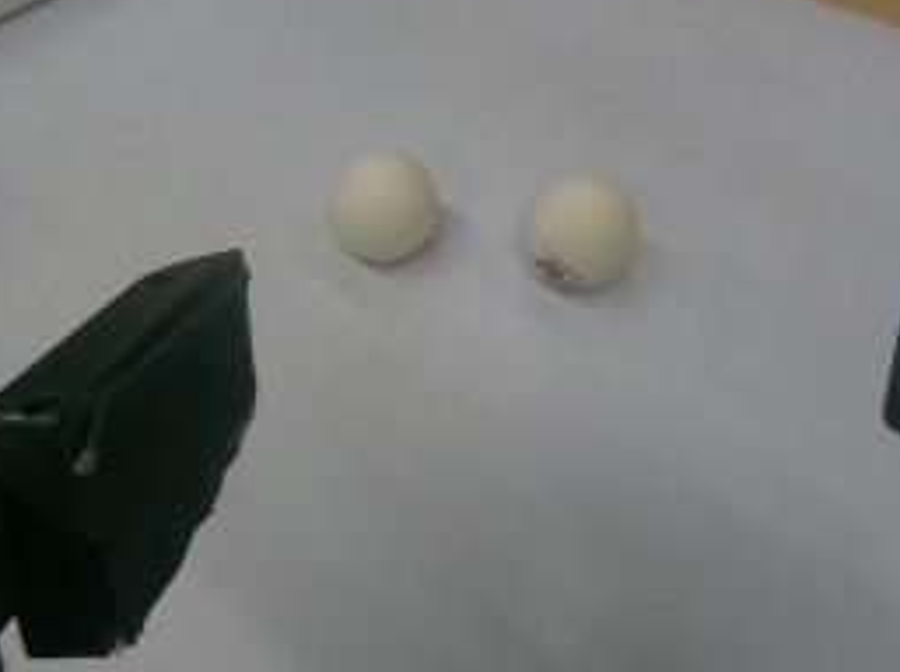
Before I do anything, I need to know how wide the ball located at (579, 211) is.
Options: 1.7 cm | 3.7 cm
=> 3.7 cm
